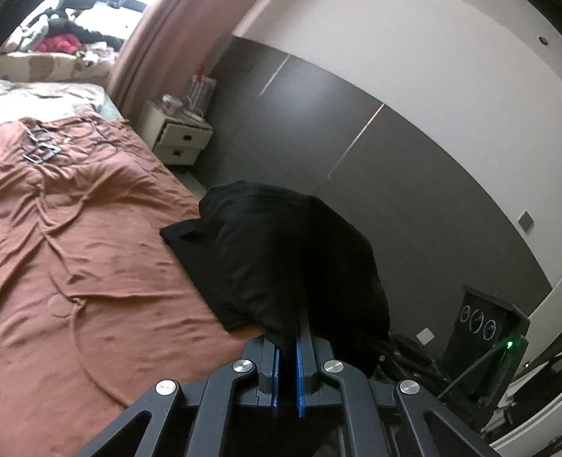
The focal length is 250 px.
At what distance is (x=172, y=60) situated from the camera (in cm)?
124.3

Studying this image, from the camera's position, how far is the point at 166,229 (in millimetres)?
509

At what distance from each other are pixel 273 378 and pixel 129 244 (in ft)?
1.574

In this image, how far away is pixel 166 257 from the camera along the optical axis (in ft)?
1.571

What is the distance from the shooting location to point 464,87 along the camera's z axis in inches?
33.46

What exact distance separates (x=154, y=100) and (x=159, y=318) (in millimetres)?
1584

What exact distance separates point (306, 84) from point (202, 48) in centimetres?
82.7

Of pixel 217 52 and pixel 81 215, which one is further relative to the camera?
pixel 217 52

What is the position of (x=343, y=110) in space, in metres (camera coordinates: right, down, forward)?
(0.332, -0.640, 1.191)

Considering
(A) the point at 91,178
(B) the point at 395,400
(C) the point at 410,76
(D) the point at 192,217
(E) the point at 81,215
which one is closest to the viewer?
(B) the point at 395,400

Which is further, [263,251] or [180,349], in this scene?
[180,349]

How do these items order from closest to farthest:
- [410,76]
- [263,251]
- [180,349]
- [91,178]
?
[263,251] < [180,349] < [91,178] < [410,76]

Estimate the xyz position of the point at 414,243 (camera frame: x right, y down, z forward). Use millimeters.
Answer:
(667, 62, 1099)

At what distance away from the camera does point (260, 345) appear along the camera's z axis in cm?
9.6

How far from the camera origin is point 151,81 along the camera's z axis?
1251mm

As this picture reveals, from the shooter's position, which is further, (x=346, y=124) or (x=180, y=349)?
(x=346, y=124)

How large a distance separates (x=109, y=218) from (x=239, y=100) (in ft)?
4.357

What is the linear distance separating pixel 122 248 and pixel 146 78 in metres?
1.397

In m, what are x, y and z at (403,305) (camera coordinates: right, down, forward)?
(0.653, 0.398, 1.149)

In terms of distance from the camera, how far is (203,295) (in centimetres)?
45.4

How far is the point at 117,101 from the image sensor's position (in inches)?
45.43

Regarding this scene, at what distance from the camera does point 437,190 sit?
1018 millimetres

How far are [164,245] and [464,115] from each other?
1.377 meters
